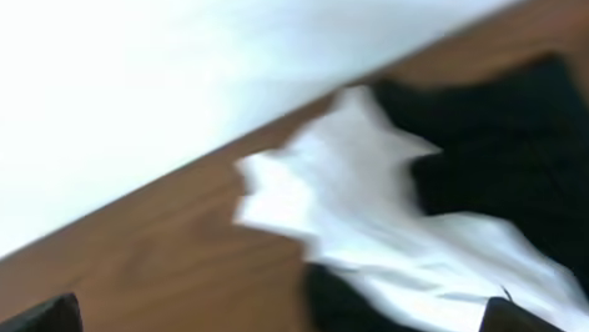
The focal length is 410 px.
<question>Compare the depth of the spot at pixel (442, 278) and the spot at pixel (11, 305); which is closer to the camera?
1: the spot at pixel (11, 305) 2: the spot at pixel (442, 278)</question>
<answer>2</answer>
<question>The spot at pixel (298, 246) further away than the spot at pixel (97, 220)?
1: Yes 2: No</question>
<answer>2</answer>
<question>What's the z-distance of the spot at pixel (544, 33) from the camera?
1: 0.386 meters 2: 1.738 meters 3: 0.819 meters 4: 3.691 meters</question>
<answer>1</answer>
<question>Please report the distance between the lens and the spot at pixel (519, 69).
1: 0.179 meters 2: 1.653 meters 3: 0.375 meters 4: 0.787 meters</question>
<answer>3</answer>
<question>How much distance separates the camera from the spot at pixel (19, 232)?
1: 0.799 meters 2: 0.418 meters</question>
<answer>2</answer>
